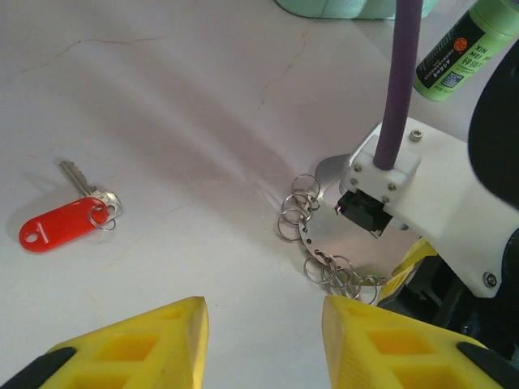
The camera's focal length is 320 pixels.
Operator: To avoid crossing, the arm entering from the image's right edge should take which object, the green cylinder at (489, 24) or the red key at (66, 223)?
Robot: The green cylinder
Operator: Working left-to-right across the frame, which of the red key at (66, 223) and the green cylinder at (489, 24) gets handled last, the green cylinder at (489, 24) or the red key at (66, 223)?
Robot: The green cylinder
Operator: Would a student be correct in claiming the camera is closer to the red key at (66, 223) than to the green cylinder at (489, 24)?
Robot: Yes
